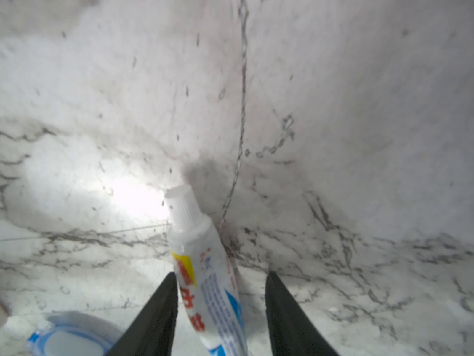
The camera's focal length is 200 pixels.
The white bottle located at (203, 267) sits 24 mm from the gripper's fingertips.
